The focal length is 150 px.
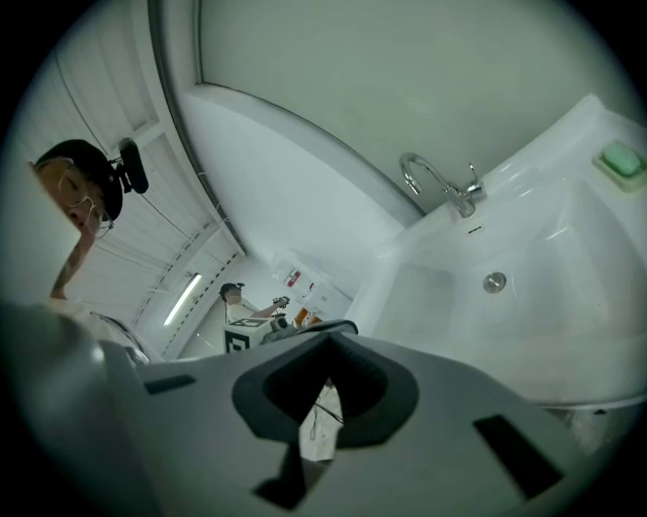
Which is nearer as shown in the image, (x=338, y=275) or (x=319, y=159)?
(x=319, y=159)

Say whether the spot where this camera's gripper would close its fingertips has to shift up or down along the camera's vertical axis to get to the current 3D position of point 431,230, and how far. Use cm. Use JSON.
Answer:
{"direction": "up", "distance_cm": 15.0}

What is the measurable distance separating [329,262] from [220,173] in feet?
4.646

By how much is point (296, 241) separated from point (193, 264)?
2.869 m

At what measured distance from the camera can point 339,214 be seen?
0.809m

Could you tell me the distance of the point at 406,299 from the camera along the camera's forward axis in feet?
1.705

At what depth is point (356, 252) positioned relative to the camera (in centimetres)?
102.6

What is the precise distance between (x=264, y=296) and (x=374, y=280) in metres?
3.913

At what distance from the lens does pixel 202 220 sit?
2.250 meters

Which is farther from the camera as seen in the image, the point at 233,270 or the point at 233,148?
the point at 233,270

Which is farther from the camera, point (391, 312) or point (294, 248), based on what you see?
point (294, 248)

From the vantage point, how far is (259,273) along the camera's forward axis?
411.4cm

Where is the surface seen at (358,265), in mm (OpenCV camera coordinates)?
(240, 62, 1147)

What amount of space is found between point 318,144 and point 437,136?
0.484 m

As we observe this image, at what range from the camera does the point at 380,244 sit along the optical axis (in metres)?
0.783

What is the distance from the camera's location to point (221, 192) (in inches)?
65.27

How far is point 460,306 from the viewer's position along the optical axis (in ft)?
1.181

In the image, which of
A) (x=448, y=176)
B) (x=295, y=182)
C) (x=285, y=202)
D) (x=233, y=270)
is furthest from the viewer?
(x=233, y=270)

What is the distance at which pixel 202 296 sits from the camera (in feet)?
12.296

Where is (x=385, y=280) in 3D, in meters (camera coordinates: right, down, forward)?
(0.246, 0.097, 0.612)

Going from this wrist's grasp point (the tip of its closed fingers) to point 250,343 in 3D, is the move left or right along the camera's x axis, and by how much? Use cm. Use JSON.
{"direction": "left", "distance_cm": 9.7}

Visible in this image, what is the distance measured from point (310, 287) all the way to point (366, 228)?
3.863ft

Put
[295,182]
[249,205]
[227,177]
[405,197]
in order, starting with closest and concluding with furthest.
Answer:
[405,197] < [295,182] < [227,177] < [249,205]

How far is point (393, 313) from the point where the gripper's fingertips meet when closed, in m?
0.482

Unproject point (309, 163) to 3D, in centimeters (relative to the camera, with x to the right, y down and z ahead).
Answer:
(-7.7, -42.7, 62.7)

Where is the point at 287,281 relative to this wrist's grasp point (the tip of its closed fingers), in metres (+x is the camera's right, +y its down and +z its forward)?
(-0.443, 0.225, 1.597)

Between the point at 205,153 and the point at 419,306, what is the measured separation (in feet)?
6.632
